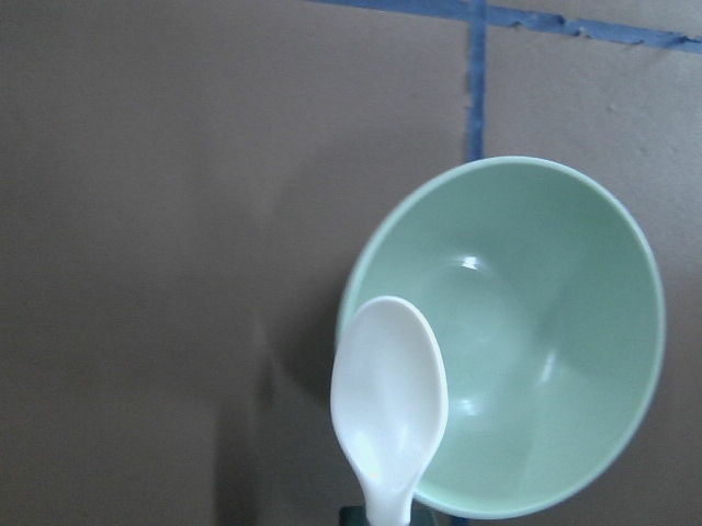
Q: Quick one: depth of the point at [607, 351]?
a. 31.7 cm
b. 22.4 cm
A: b. 22.4 cm
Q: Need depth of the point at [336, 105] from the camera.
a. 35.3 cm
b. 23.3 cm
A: b. 23.3 cm
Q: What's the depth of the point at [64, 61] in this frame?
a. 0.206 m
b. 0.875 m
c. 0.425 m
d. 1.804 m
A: a. 0.206 m
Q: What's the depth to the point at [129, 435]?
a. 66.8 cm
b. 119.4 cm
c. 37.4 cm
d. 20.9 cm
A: d. 20.9 cm
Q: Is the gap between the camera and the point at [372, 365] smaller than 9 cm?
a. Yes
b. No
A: b. No
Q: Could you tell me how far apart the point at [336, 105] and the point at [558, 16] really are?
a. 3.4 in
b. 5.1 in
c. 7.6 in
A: b. 5.1 in
